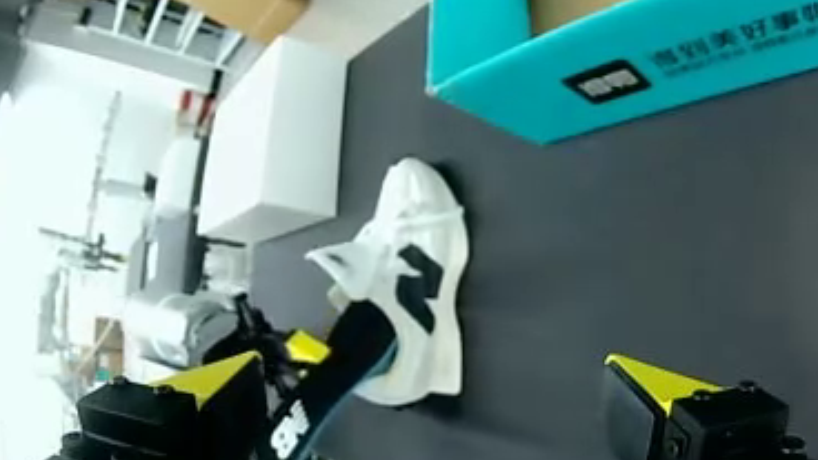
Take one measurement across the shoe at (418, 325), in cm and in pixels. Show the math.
True span ≈ 22.1 cm
Edges: (376, 210), (444, 394)
Span in pixels = √((444 − 376)² + (394 − 210)²) = 196 px
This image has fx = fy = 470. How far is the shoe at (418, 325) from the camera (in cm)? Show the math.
Distance = focal length × true span / span in pixels = 470 × 22.1 / 196 = 53.0 cm
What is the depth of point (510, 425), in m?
0.434
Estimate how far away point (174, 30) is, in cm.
444.9
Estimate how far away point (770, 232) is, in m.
0.293
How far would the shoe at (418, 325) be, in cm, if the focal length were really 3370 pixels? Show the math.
Distance = focal length × true span / span in pixels = 3370 × 22.1 / 196 = 380.0 cm
